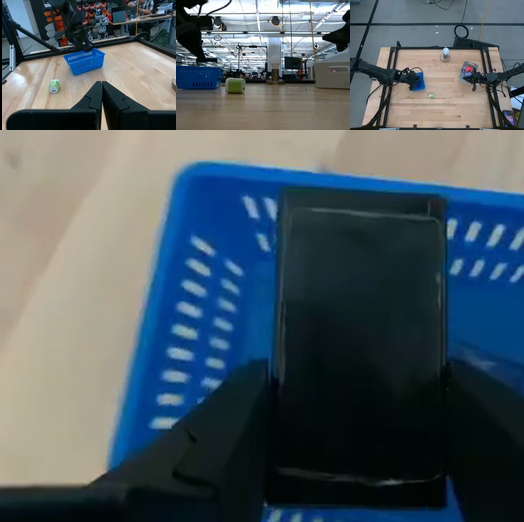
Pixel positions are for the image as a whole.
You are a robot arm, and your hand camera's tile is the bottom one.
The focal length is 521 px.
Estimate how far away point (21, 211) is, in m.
0.230
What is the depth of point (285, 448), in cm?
9.3
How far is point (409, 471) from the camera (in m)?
0.092
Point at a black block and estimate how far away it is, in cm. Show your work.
Location: (359, 340)
Endpoints: (355, 505), (365, 192)
Apparent size = sqrt((365 - 355)**2 + (505 - 192)**2) = 313 px
Real size ~ 5.9 cm
Depth = focal length * real size / apparent size = 521 * 5.9 / 313 = 9.8 cm
